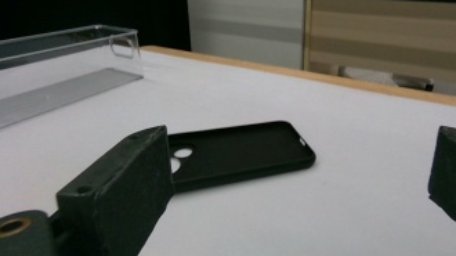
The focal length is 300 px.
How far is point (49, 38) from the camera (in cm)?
43.1
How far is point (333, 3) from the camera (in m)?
1.40
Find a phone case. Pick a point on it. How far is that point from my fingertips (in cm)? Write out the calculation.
Where the fingertips would meet: pixel (296, 137), depth ≈ 11.2 cm
Phone case: pixel (235, 155), depth ≈ 28.2 cm
Forward = object depth - fingertip depth = 28.2 - 11.2 = 17.0 cm
Right of the fingertips ≈ -4.4 cm
Down from the fingertips ≈ 2.7 cm
Distance = sqrt(forward^2 + right^2 + down^2) = sqrt(17.0^2 + (-4.4)^2 + 2.7^2) = 17.8 cm
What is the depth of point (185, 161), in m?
0.27
